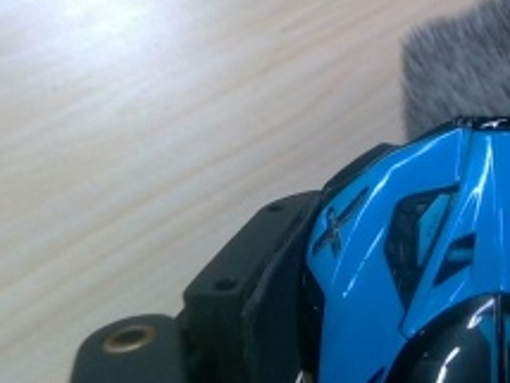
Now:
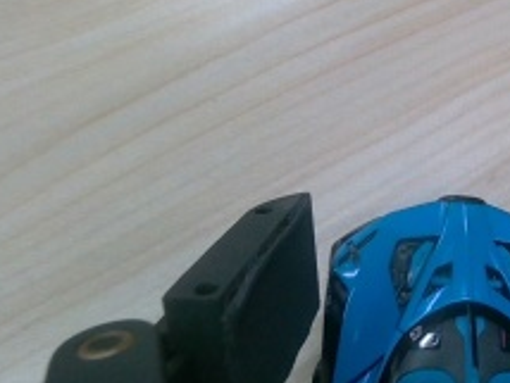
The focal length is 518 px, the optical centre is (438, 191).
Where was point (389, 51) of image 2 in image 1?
[167, 250]
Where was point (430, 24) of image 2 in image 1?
[203, 220]
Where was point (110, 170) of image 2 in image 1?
out of view
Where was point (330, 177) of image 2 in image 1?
hidden
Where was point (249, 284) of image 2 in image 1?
on the gripper
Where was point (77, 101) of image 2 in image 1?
out of view
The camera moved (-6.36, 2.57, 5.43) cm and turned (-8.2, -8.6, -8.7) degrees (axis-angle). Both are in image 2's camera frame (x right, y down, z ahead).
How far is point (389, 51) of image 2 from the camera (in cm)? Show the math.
Same point in image 1: (167, 250)
Lens distortion: small
Without the rotation = (167, 250) rotated by (8.2, 8.6, 8.7) degrees = (260, 141)
Shift in x = 260 - 389 = -129 px
Pixels from centre = 260 - 438 = -178 px
Depth = (focal length * move right - pixels from centre * move ahead) / shift = (518 * (-6.36) - (-178) * 5.43) / (-129) = (-3294.48 - (-966.54)) / (-129) = -2327.94 / (-129) = 18.0 cm
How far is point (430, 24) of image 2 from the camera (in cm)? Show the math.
Same point in image 1: (203, 220)
Lens distortion: small
Without the rotation = (203, 220) rotated by (8.2, 8.6, 8.7) degrees = (294, 118)
Shift in x = 294 - 430 = -136 px
Pixels from centre = 294 - 438 = -144 px
Depth = (focal length * move right - pixels from centre * move ahead) / shift = (518 * (-6.36) - (-144) * 5.43) / (-136) = (-3294.48 - (-781.92)) / (-136) = -2512.56 / (-136) = 18.5 cm
